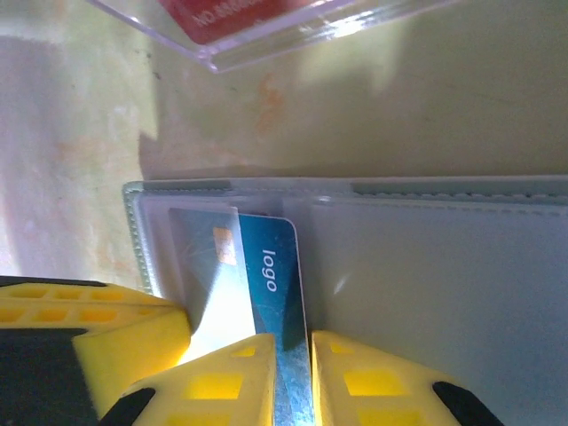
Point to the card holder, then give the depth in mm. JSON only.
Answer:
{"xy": [426, 267], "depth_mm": 75}

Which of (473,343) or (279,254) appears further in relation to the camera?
(279,254)

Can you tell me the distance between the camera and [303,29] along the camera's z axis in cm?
7.9

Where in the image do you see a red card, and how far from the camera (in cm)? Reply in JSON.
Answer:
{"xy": [240, 13], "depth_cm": 7.5}

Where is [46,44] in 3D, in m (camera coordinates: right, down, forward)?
(-0.113, -0.079, 0.161)

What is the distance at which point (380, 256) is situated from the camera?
0.268 feet

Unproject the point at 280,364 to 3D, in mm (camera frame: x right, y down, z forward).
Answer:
(-2, 46, 105)

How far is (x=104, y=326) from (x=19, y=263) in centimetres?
27.3

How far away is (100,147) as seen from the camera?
0.508 feet

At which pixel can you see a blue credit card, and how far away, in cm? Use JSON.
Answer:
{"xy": [271, 276], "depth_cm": 9.9}

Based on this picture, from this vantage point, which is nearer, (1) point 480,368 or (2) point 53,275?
(1) point 480,368

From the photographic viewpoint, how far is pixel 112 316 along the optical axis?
0.107m

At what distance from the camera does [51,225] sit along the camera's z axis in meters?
0.224

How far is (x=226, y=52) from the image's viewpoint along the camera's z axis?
0.313 feet

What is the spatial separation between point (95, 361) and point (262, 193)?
0.210 ft

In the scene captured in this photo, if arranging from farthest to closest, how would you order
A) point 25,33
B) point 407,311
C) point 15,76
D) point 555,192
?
point 15,76 → point 25,33 → point 407,311 → point 555,192

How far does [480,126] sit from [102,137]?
0.147 metres

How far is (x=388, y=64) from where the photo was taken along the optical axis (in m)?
0.070

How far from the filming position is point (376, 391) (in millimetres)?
72

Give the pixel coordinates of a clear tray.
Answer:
[293, 40]

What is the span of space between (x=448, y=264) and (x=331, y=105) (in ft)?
0.143
